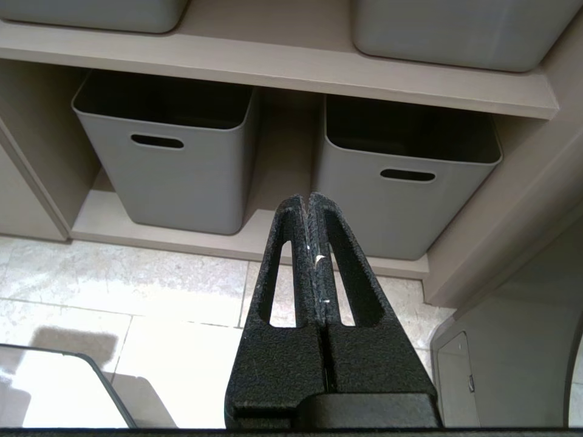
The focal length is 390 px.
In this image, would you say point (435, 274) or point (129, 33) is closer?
point (129, 33)

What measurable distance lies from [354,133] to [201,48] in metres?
0.47

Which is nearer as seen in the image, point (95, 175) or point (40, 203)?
point (40, 203)

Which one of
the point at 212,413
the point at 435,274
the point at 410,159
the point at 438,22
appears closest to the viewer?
the point at 438,22

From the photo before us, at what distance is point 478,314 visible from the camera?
2.004ft

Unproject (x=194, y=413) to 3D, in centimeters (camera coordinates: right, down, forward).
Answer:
(-16.3, 32.6, 65.3)

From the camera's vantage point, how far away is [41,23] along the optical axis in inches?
18.85

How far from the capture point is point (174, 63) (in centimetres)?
46.3

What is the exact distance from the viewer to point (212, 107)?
0.84 meters

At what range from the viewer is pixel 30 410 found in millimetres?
407

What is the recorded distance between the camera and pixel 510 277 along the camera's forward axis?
0.58 metres

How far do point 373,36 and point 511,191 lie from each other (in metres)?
0.29

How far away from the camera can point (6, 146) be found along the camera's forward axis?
0.57 metres

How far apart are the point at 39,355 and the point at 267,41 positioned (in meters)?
0.47

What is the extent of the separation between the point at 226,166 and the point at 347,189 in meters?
0.19

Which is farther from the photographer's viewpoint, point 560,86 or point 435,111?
point 435,111

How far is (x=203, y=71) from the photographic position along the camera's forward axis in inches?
18.33

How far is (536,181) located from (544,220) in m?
0.07

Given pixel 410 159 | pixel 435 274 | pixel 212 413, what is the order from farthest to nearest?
pixel 435 274, pixel 212 413, pixel 410 159

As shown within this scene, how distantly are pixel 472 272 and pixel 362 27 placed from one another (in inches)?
17.79

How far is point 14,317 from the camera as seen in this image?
708 millimetres

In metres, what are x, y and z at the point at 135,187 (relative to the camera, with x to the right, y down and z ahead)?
(-0.278, -0.055, 0.691)

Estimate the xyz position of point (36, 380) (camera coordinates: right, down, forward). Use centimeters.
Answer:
(-28.3, 17.9, 42.2)
